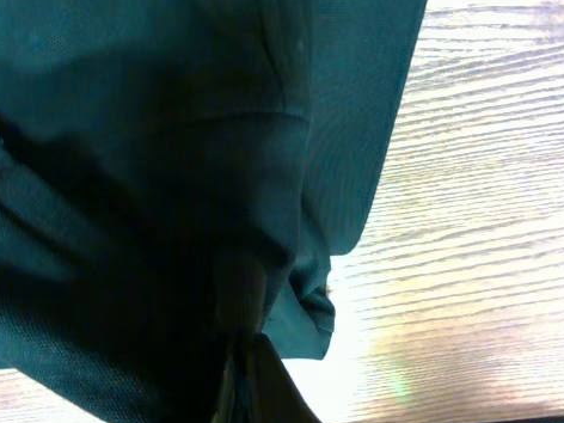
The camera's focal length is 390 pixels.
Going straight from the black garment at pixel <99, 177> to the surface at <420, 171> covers 6.1 in.
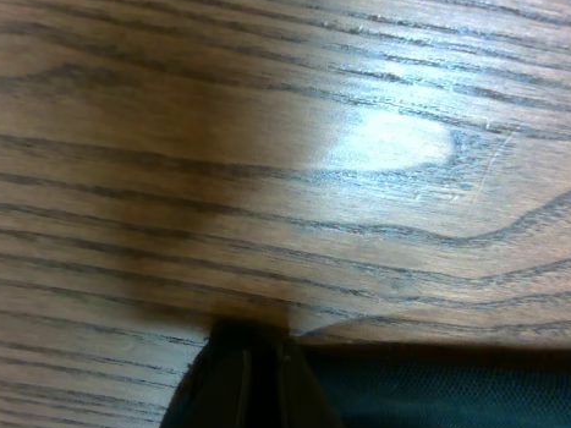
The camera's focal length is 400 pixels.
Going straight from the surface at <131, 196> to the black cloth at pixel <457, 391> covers 3.8 in.
